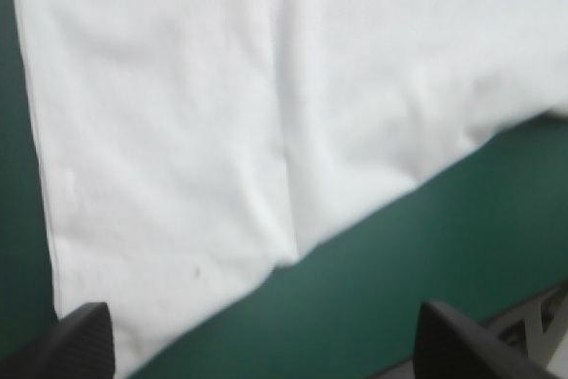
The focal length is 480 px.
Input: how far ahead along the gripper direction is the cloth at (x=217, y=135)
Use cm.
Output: About 16cm.
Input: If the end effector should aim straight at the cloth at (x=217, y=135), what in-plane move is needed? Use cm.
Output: 3cm to the left and 2cm up.
